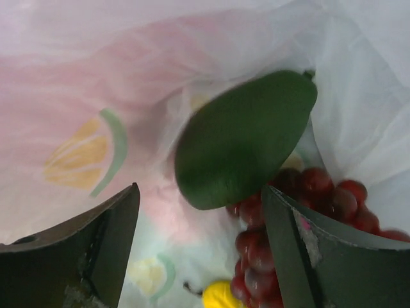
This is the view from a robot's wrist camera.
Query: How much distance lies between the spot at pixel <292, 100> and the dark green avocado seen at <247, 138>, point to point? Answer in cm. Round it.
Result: 4
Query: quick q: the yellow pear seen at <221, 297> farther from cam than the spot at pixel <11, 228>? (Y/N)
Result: Y
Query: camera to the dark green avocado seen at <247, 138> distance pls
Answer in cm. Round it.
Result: 14
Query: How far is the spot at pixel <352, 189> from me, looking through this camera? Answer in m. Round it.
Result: 0.15
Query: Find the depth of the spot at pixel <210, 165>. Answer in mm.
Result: 147
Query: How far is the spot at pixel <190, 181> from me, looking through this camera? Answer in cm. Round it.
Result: 15
